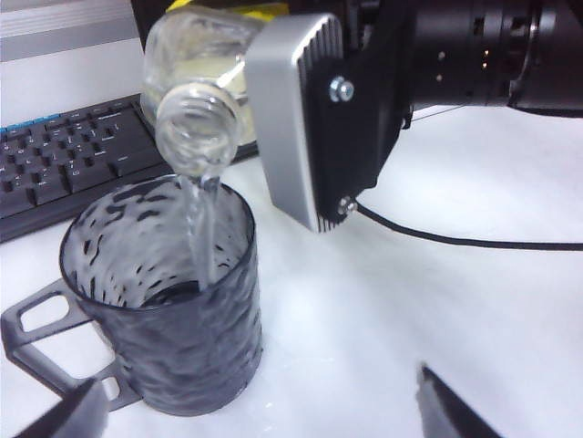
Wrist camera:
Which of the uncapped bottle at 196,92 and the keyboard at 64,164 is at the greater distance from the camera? The keyboard, by depth.
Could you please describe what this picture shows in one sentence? A clear bottle held near a robotic device is pouring liquid into a dark translucent mug on a white surface, with a black keyboard behind it.
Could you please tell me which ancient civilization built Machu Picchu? The Inca
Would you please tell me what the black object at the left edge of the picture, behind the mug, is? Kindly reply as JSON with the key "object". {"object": "keyboard"}
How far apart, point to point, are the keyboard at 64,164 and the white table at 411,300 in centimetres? Best guess: 27.8 centimeters.
